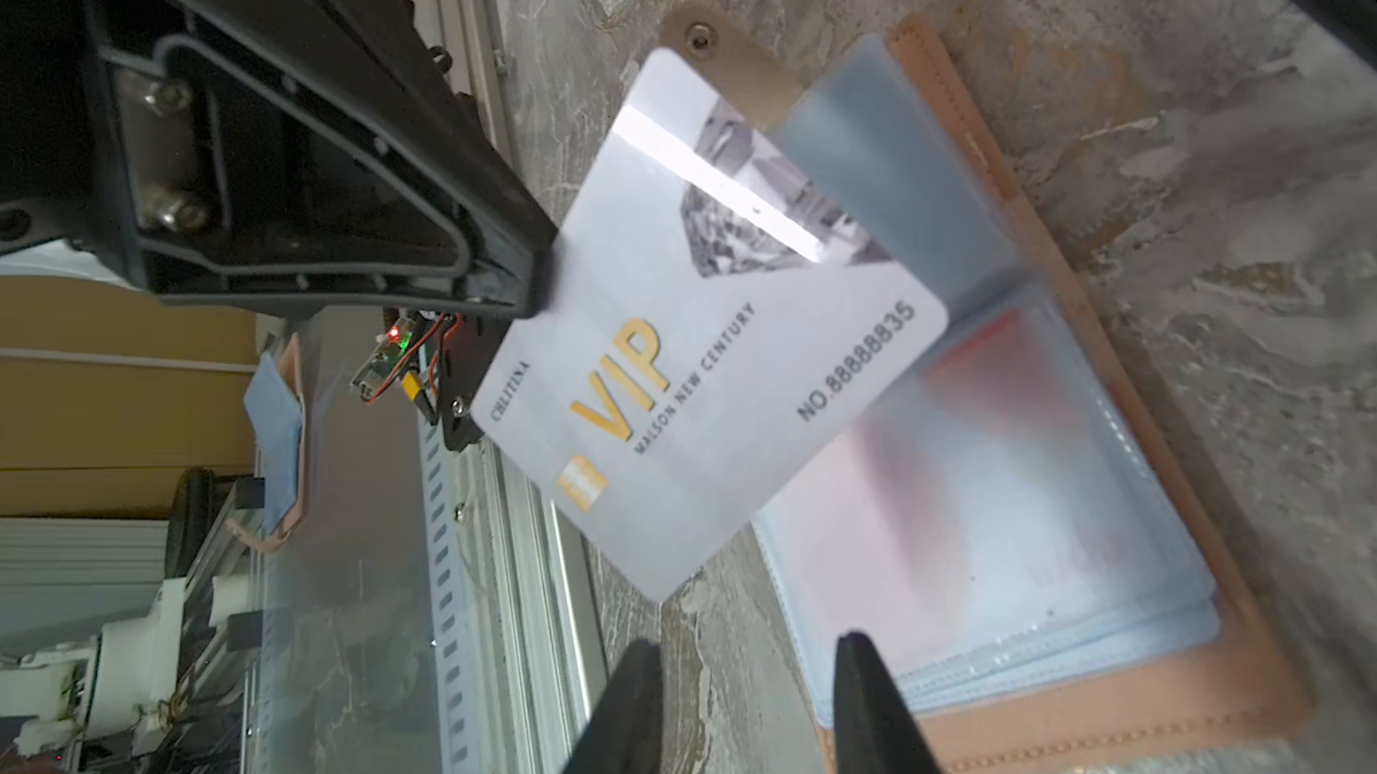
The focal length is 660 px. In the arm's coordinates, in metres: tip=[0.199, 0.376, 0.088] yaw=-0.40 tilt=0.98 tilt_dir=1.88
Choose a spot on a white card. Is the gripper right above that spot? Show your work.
White card: at (730, 323)
Going straight down, the gripper lands at: (964, 609)
Offset right in the image ≈ 0.002 m
Offset up in the image ≈ 0.046 m
Image right, in the arm's axes = (cos(yaw), sin(yaw)) = (cos(-0.40), sin(-0.40)) = (0.921, -0.389)
Image up, in the arm's axes = (-sin(yaw), cos(yaw)) = (0.389, 0.921)
Move = offset right * image right + offset up * image up = 0.002 * (0.921, -0.389) + 0.046 * (0.389, 0.921) = (0.020, 0.042) m
Target = tip + move = (0.199, 0.376) + (0.020, 0.042) = (0.219, 0.418) m
Distance to move = sqrt(0.020^2 + 0.042^2) = 0.047 m
Lined up (within 0.02 m)? 0.047 >= 0.02, so no
